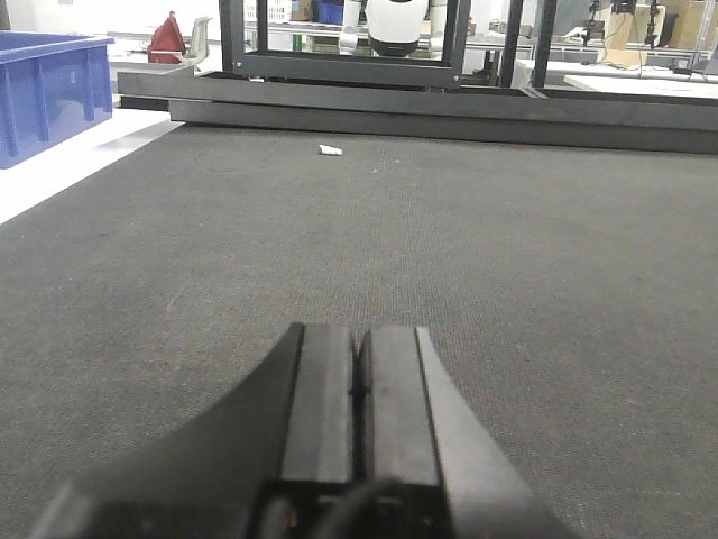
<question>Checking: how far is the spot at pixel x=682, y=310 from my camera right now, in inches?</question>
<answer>around 17.1 in</answer>
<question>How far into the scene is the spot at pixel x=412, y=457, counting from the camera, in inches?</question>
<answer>around 3.0 in</answer>
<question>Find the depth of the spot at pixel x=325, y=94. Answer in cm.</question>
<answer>around 93.8 cm</answer>
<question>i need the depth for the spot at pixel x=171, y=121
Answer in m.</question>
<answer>around 1.079 m</answer>
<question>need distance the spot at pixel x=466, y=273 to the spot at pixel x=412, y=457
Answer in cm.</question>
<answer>around 41.2 cm</answer>
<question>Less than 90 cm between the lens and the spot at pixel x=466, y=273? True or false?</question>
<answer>true</answer>
